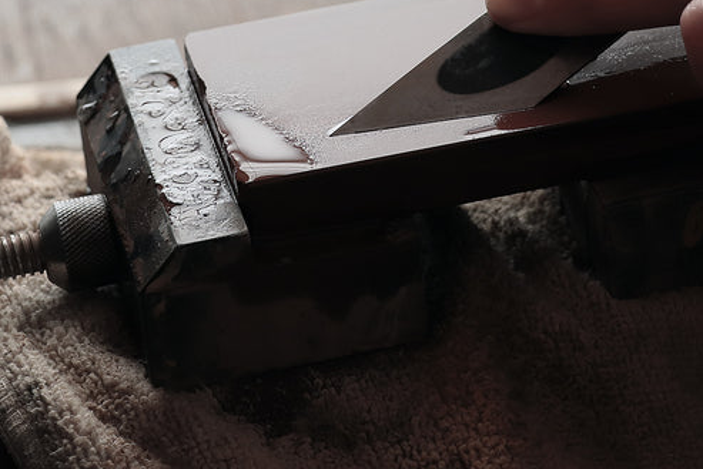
Input: Could you tell me how far apart the dark brown lacquered block located at [444, 157] and the dark metal base located at [670, 224] really are?
A. 1 cm B. 4 cm C. 7 cm D. 2 cm
Output: C
Input: Give the depth of the dark brown lacquered block relative to the camera.
A. 34 cm B. 56 cm
Output: B
Input: How far does the camera sit from the vise jaw located at [214, 243]?
A. 55 cm B. 35 cm
Output: A
Input: For this image, determine the depth of the blade bevel.
A. 16 cm B. 57 cm C. 9 cm D. 30 cm
Output: B
Input: How far is the dark metal base located at [670, 224] from where the picture was taken?
A. 58 cm B. 117 cm C. 236 cm D. 29 cm
Output: A
Input: How far off is the blade bevel located at [479, 79] from the vise jaw located at [214, 243]?
A. 4 cm B. 9 cm
Output: B
Input: Can you tell how far the point at [659, 337] is from the camera?
A. 82 cm B. 58 cm
Output: B
